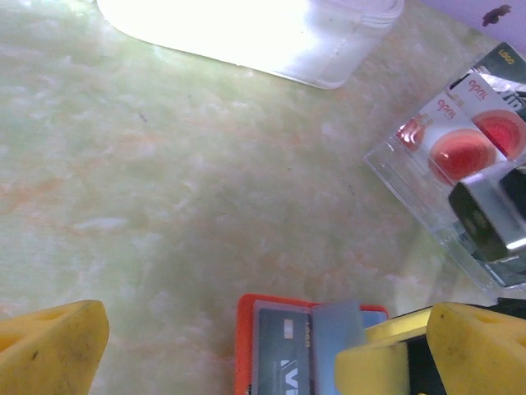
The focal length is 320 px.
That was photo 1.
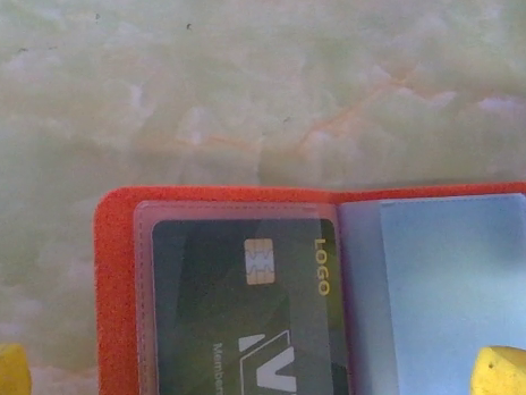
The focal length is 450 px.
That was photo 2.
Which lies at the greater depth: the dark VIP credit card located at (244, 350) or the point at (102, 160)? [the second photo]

The farther one is the point at (102, 160).

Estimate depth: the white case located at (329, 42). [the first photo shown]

The depth is 27.9 centimeters.

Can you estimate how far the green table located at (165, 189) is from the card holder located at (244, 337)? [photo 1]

About 11.4 centimeters, straight-line.

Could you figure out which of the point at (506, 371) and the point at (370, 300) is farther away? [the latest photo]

Looks like the point at (370, 300).

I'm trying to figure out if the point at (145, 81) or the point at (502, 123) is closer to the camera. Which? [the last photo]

That would be the point at (145, 81).

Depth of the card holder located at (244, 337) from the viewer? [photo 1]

Depth: 18.6 centimeters.

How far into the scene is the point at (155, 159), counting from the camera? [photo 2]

Looks like 13.5 centimeters.

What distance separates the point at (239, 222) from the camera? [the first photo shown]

About 24.4 centimeters.

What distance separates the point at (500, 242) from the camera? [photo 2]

14.0 centimeters from the camera.

